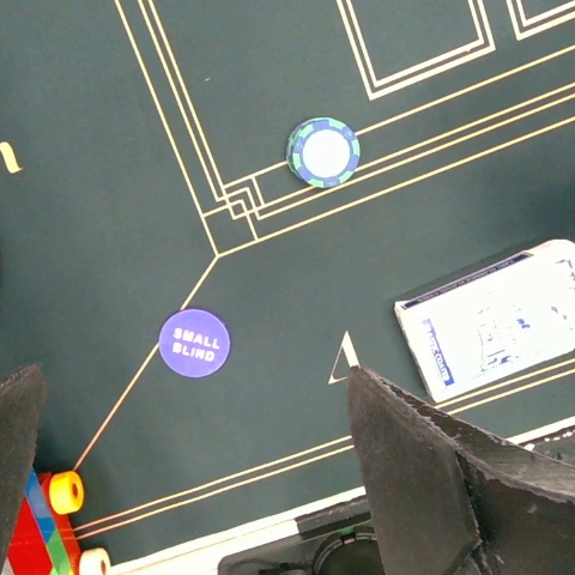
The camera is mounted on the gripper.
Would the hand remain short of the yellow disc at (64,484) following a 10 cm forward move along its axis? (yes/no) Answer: no
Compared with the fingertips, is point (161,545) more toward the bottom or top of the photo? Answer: bottom
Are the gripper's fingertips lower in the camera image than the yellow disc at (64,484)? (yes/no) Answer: no
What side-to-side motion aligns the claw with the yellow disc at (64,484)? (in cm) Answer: 10.1 cm to the left
